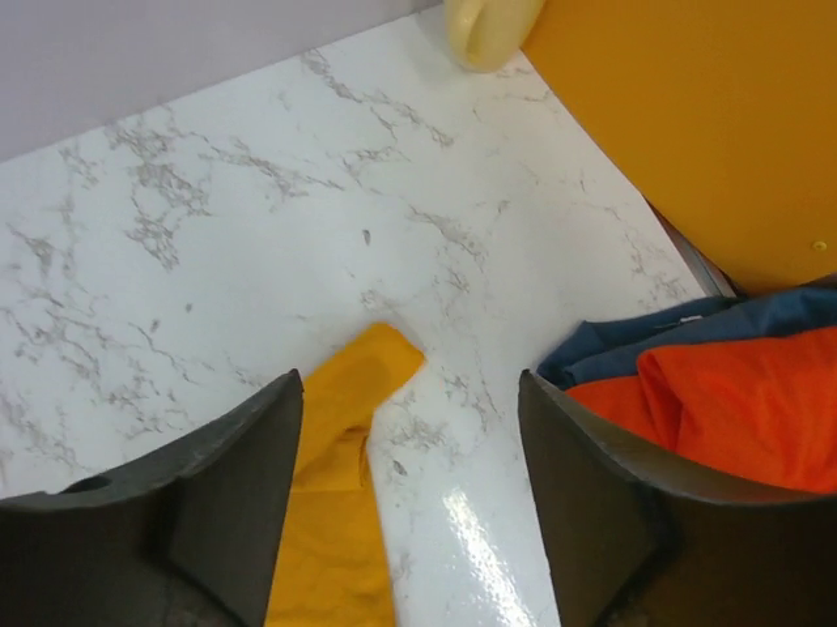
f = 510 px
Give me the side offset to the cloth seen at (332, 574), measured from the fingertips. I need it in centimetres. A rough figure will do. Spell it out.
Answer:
five centimetres to the left
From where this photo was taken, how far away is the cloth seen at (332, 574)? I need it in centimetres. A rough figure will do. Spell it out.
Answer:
thirty-three centimetres
